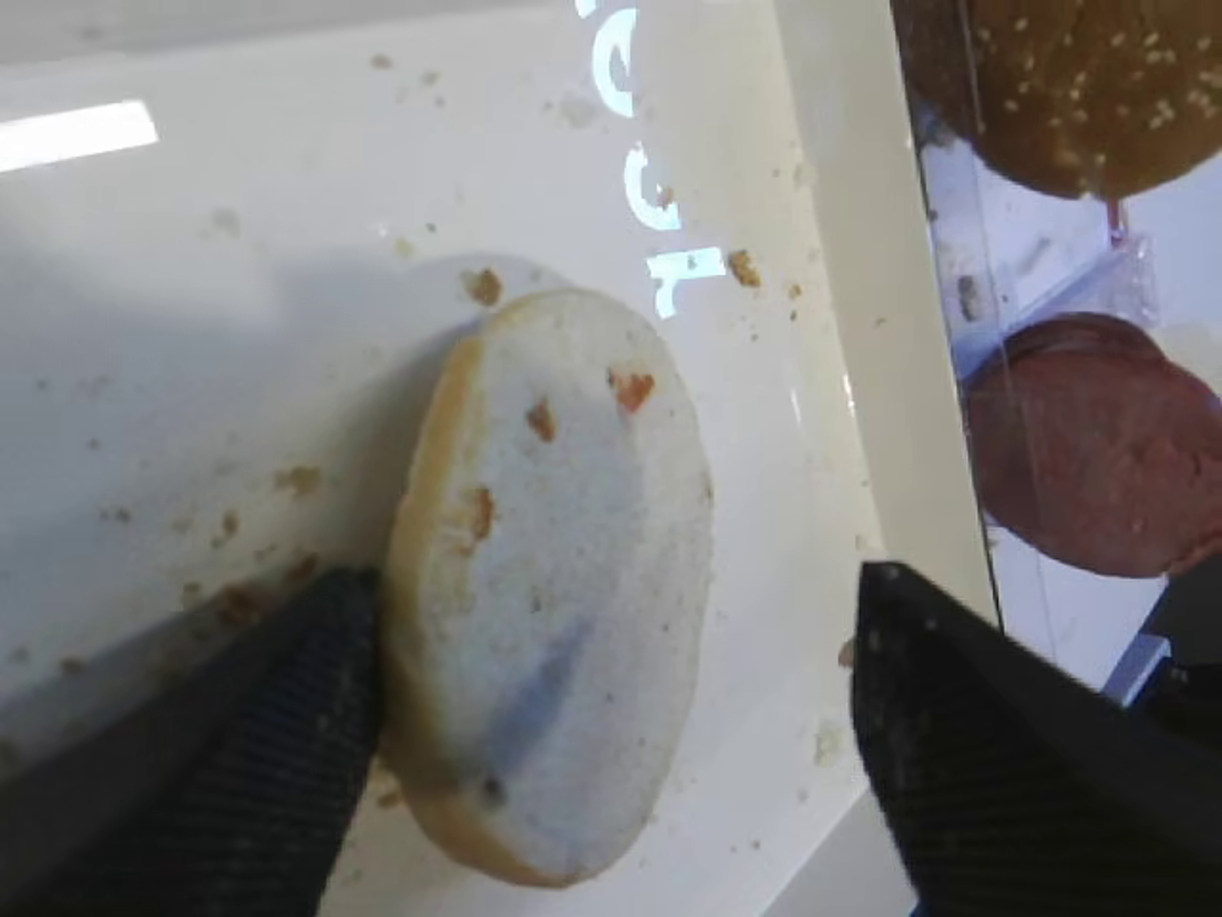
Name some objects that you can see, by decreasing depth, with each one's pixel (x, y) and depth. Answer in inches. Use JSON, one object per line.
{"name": "dark red meat slice", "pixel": [1098, 453], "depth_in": 9.2}
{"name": "brown sesame bun", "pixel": [1060, 98], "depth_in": 8.2}
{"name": "white tray", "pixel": [237, 239], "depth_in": 5.2}

